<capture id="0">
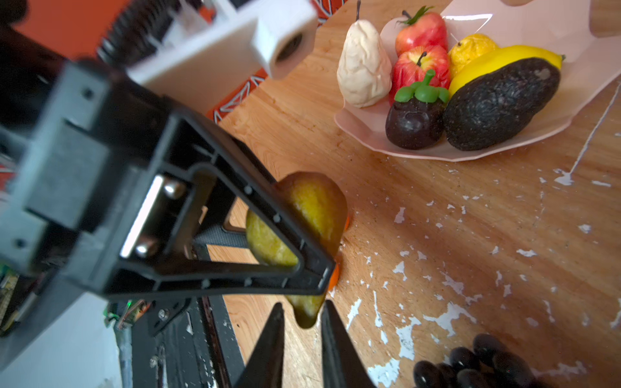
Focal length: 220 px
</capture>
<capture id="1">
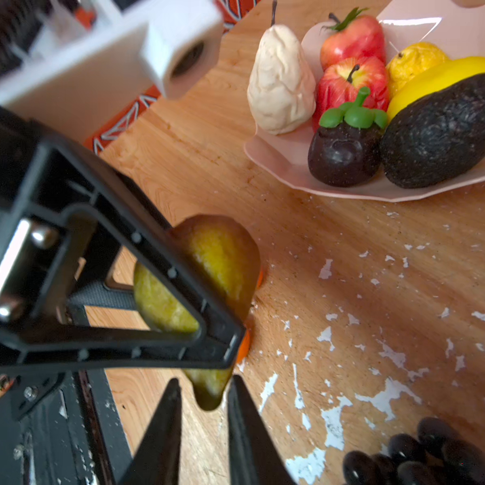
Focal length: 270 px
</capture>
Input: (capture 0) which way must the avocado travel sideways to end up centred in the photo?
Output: Left
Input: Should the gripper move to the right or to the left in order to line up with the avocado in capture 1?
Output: Right
